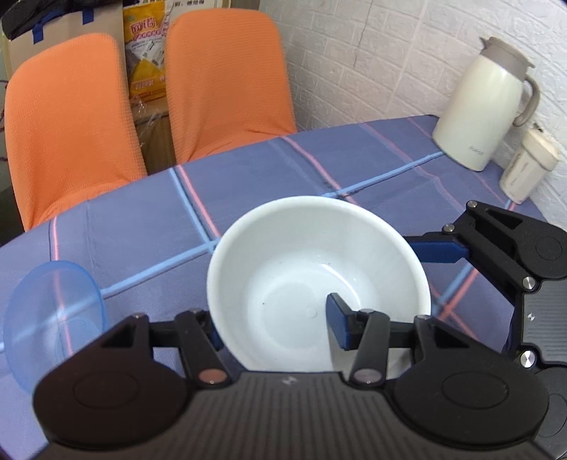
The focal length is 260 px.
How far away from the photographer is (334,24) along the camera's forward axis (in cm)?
61.4

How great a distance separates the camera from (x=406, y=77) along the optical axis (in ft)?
1.76

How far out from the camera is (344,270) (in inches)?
6.14

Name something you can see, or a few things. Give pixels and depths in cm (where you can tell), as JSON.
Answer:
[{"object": "blue plaid table", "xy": [135, 226], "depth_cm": 21.2}, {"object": "translucent blue plastic bowl", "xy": [53, 315]}, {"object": "round white ceramic bowl", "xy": [319, 280], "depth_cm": 15.6}]

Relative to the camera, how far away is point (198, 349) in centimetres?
7.1

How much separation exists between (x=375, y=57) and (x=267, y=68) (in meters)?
0.31

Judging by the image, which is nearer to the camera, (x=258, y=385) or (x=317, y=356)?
(x=258, y=385)

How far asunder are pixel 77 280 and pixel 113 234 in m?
0.06

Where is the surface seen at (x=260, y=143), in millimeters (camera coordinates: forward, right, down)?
(319, -40, -117)

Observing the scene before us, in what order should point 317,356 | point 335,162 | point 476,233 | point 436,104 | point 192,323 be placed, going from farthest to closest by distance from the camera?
1. point 436,104
2. point 335,162
3. point 317,356
4. point 476,233
5. point 192,323

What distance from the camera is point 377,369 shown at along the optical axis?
62mm

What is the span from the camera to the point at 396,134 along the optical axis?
41.1 centimetres

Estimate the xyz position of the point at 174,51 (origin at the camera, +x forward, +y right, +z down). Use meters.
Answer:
(0.482, -0.287, -0.449)

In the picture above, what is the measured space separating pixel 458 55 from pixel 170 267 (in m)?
0.67

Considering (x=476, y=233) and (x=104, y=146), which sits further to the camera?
(x=104, y=146)

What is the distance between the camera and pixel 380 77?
0.60 metres

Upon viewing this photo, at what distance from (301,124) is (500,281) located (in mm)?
968

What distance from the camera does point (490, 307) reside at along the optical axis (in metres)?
0.22
